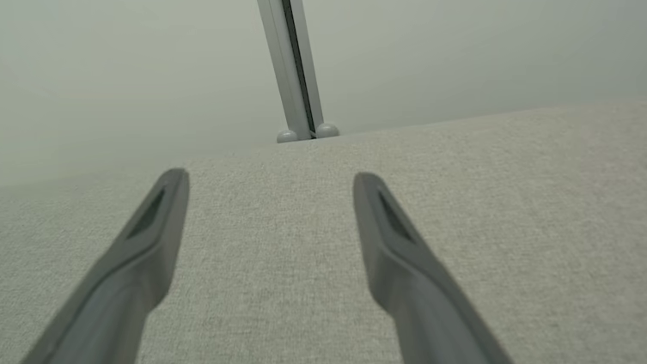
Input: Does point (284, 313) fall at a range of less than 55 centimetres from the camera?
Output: yes
